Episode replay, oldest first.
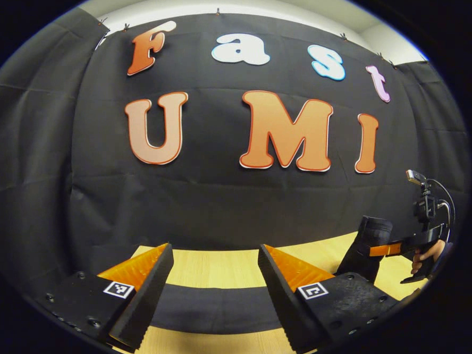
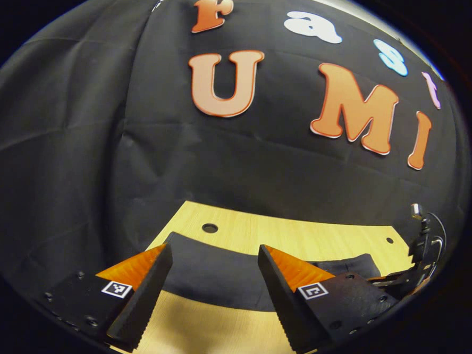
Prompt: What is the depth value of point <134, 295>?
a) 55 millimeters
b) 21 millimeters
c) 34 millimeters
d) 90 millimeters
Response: a) 55 millimeters

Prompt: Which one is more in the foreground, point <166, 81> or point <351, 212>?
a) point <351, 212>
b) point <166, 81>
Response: b) point <166, 81>

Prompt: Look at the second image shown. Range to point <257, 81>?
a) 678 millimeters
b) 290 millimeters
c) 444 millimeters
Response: c) 444 millimeters

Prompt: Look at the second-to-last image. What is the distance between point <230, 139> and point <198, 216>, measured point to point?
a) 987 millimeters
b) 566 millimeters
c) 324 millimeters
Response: c) 324 millimeters

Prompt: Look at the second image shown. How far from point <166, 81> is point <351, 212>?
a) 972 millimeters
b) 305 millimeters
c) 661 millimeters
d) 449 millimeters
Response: a) 972 millimeters

